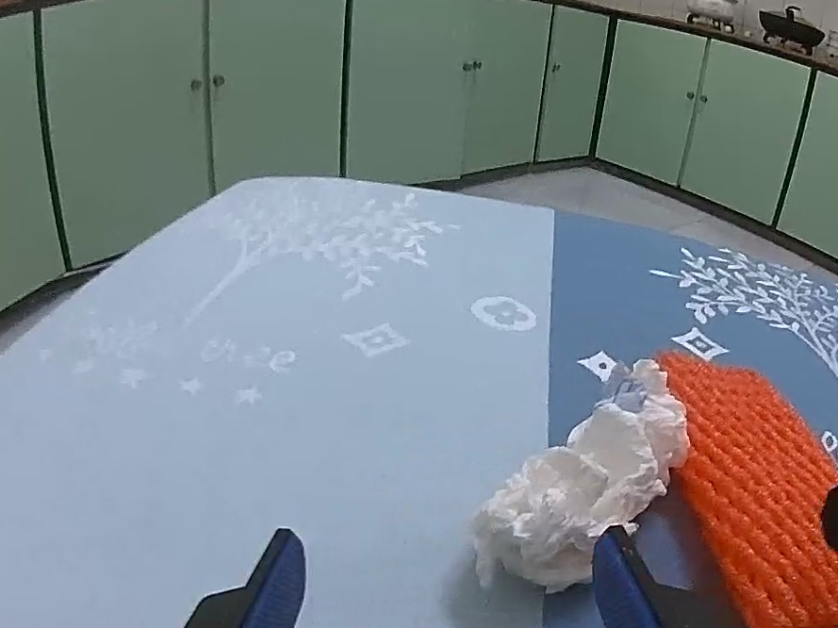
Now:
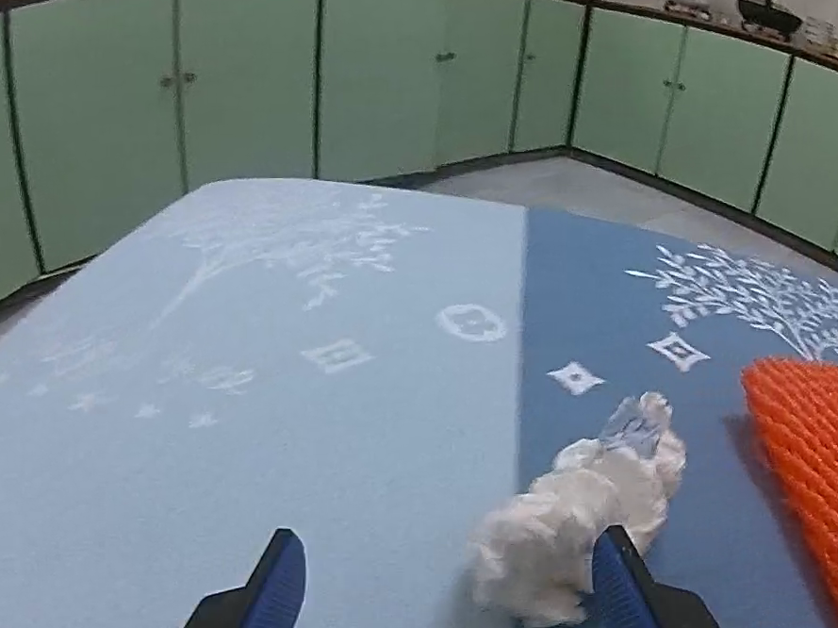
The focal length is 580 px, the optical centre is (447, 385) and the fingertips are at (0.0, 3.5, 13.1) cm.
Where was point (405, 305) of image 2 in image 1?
[440, 296]
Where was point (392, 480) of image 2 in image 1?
[427, 456]
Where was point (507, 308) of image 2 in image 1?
[538, 301]
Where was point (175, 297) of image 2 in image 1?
[217, 284]
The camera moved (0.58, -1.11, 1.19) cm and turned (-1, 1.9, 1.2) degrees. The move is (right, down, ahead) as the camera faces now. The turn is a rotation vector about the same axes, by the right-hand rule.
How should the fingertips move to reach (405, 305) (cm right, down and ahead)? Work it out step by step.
Match in image 1: (440, 296)
Lens distortion: small
Without the rotation = (440, 296) rotated by (1, -1.9, -1.2) degrees = (419, 286)
Shift in y = 286 - 305 = -19 px
Pixels from centre = 286 - 385 = -99 px
Depth = (focal length * move down - pixels from centre * move ahead) / shift = (580 * (-1.11) - (-99) * 1.19) / (-19) = (-643.8 - (-117.81)) / (-19) = -525.99 / (-19) = 27.7 cm
Right of the camera = (x - centre x) * depth / focal length = (405 - 447) * 27.7 / 580 = -2.0 cm
Down from the camera = (y - centre y) * depth / focal length = (305 - 385) * 27.7 / 580 = -3.8 cm
From the fingertips = (right, down, depth) - fingertips = (-2.0, -3.8, 27.7) - (0.0, 3.5, 13.1) = (-2.0, -7.3, 14.6) cm
Between the fingers? no
